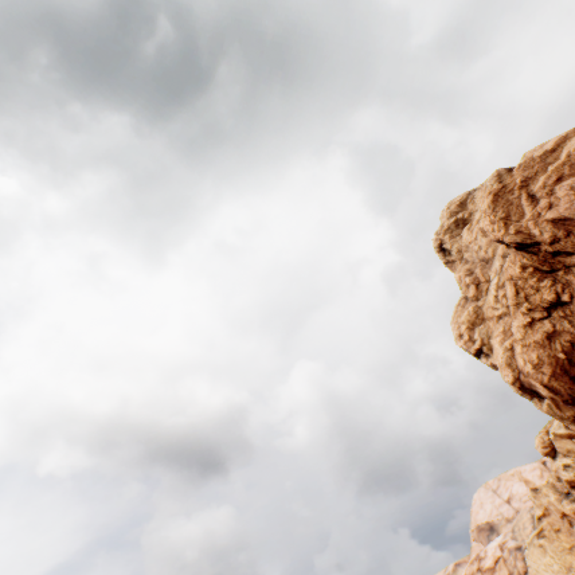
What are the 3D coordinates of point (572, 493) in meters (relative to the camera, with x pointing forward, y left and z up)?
(56.41, -35.50, -24.84)

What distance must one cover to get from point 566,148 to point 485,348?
1092 cm

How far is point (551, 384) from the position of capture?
19340 millimetres

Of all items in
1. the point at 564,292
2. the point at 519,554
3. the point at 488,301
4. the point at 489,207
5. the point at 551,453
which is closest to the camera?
the point at 564,292

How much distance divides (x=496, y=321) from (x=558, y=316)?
13.4 feet

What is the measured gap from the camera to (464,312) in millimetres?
26278

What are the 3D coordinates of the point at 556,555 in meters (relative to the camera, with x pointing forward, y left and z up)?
(62.62, -36.86, -35.66)

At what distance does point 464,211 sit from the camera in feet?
112

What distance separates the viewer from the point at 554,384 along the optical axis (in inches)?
758

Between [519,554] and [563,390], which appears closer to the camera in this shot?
[563,390]

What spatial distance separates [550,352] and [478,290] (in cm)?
626

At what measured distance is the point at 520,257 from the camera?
794 inches

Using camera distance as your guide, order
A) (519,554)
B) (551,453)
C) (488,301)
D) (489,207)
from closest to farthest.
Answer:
(489,207) < (488,301) < (551,453) < (519,554)

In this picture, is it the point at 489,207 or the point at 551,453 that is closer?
the point at 489,207

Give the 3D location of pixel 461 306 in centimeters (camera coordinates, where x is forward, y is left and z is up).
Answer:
(2714, -1097, -100)

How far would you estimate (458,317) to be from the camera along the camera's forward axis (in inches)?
1059

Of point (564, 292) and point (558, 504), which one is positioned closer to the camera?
point (564, 292)

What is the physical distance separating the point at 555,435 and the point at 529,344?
4318 cm

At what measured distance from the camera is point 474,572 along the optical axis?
275 ft

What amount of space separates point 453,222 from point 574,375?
18128 mm

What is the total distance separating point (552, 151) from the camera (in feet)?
65.1

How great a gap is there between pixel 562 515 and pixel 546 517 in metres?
3.04

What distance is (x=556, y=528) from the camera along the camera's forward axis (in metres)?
62.6
